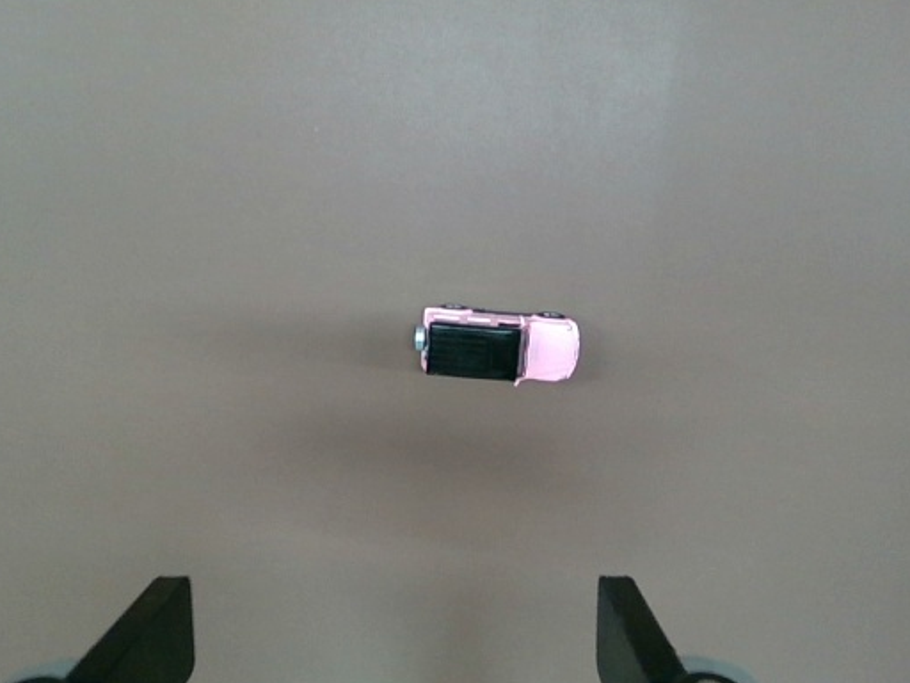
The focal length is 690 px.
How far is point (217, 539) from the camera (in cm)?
62.2
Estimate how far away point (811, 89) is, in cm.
51.4
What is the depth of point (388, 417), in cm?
59.0
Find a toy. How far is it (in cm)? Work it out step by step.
Pixel: (461, 340)
Edges: (414, 339), (579, 352)
Apparent size = √((579 − 414)² + (352 − 339)²) = 166 px
Physical size ≈ 13.2 cm
Distance = focal length × physical size ÷ apparent size = 690 × 13.2 ÷ 166 = 54.9 cm
